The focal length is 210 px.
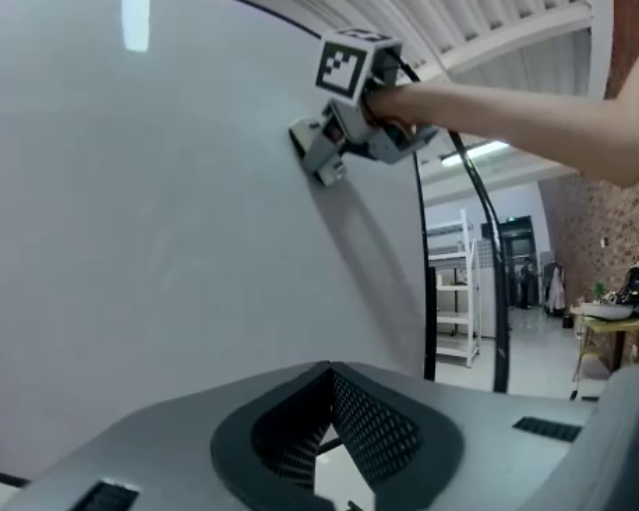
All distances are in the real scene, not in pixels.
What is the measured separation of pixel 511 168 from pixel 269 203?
3728 mm

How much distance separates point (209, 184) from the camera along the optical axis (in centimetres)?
25.3

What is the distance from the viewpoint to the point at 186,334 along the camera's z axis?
223 mm

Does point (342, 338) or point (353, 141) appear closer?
point (353, 141)

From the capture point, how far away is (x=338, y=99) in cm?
19.8

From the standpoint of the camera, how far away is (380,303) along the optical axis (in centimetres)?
39.5

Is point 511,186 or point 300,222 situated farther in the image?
point 511,186

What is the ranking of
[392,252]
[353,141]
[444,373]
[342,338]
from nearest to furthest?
1. [353,141]
2. [342,338]
3. [392,252]
4. [444,373]

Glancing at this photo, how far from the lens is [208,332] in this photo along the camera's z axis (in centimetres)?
23.7

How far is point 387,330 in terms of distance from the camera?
40.1 cm

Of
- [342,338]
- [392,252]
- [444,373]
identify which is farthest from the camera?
[444,373]

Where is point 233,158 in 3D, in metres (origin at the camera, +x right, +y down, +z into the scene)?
(-0.121, -0.136, 0.272)

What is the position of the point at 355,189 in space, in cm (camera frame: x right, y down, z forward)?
(6.7, -12.8, 38.9)

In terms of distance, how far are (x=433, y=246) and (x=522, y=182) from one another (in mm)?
1803

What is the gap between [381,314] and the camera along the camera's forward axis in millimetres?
395

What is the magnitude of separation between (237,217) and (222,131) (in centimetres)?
12.9

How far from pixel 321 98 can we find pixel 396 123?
240 mm

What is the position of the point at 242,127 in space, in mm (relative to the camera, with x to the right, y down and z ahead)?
(-118, -191, 280)

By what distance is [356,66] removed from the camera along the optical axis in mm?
164

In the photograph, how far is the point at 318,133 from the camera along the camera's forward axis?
0.858 ft

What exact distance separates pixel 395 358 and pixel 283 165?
434mm

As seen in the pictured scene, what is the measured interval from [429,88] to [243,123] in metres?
0.26

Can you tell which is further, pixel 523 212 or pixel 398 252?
pixel 523 212
